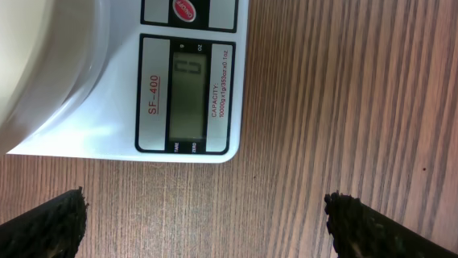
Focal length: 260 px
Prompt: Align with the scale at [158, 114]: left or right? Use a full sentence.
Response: Relative to the end effector, the scale at [158, 114] falls on the left.

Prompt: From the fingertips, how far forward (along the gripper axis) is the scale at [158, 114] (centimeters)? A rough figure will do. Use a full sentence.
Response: The remaining forward travel before the fingers are even with the scale at [158, 114] is 6 cm.

